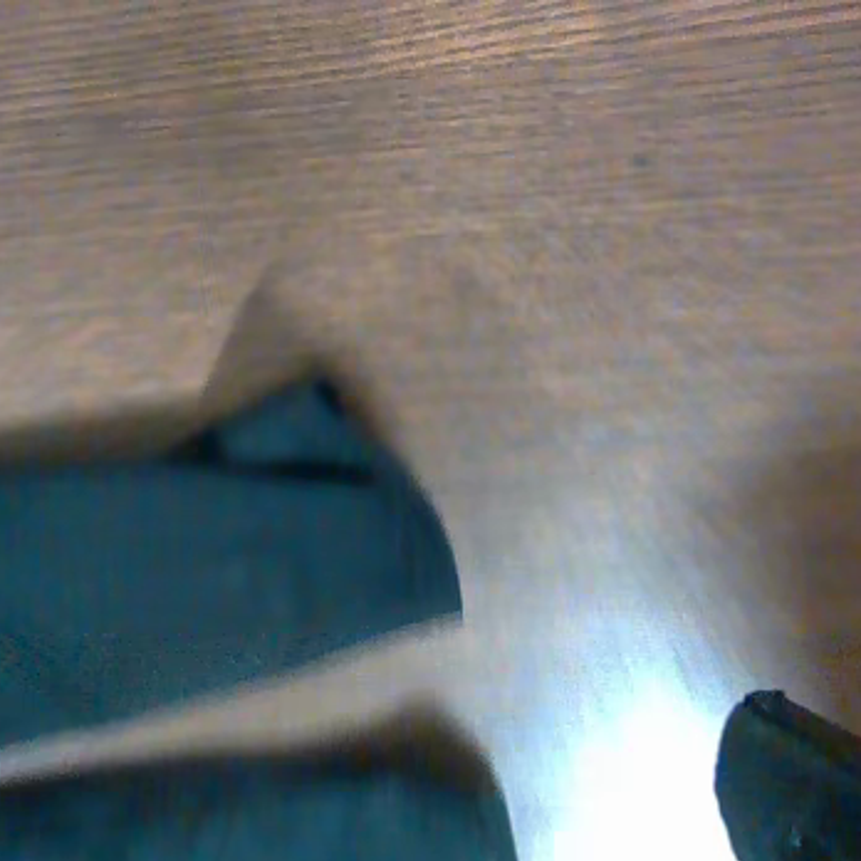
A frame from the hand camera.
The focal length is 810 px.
Q1. Is the separation between the cloth at (90,592) and the tool tip below 0.06 m?
A1. no

